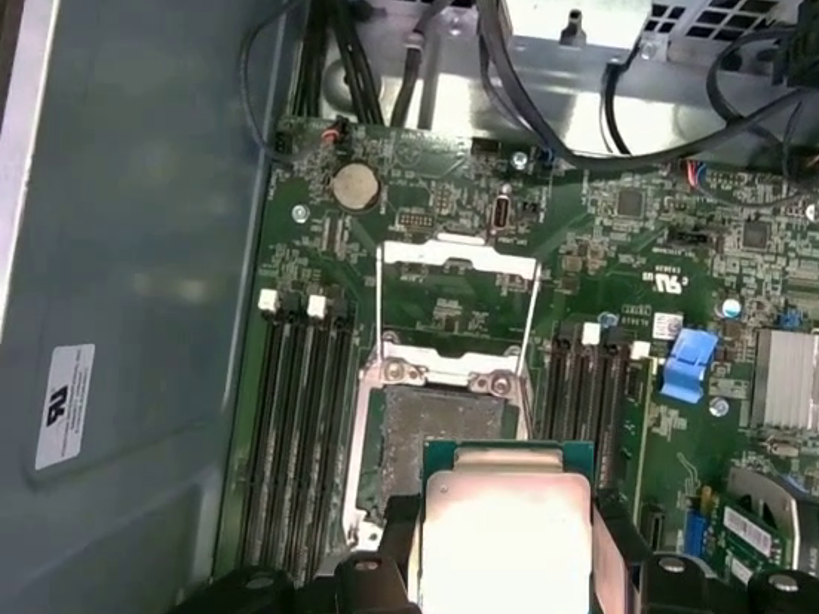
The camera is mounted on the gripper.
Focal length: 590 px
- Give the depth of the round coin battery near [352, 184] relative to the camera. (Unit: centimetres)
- about 25.9cm
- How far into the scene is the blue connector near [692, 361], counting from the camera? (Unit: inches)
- about 10.1in
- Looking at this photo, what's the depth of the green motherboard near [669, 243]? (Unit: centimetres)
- about 26.4cm
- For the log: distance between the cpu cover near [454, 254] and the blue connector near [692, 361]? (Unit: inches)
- about 4.5in
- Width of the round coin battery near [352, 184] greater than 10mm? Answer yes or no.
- yes
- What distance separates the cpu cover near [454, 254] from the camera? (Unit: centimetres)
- about 26.1cm
